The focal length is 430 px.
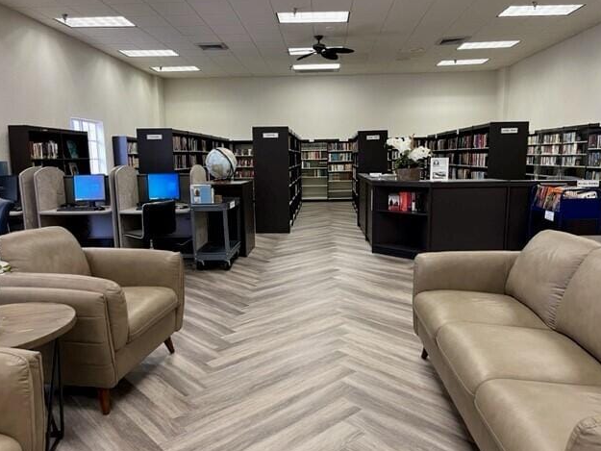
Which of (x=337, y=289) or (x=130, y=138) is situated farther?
(x=130, y=138)

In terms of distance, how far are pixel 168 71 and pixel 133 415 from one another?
10997 mm

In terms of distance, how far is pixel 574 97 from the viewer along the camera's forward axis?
867 cm

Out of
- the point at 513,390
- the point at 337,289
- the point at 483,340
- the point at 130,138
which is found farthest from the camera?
the point at 130,138

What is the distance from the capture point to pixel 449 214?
5337 mm

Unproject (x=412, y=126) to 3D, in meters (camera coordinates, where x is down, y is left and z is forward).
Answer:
(-2.94, -3.32, 12.82)

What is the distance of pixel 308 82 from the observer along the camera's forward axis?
42.1 ft

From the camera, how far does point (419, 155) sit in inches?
216

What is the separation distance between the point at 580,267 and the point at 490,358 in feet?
2.41

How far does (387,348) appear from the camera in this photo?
3.08m

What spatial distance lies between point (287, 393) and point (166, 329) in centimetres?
92

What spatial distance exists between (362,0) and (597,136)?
188 inches

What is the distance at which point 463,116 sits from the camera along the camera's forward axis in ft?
41.6

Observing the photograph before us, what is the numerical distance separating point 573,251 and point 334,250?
4.22 meters

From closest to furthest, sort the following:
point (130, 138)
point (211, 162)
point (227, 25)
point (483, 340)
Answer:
point (483, 340), point (211, 162), point (227, 25), point (130, 138)

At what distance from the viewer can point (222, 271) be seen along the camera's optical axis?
5.22m

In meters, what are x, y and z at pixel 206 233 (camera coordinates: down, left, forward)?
(0.10, 1.26, 5.80)

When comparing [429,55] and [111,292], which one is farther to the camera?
[429,55]

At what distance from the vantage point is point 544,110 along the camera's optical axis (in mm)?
9932

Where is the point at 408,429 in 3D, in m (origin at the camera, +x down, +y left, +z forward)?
(1.02, -0.54, 2.16)

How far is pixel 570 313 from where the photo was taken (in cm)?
202

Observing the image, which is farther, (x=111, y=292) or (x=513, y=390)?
(x=111, y=292)

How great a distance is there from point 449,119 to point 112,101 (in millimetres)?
9119
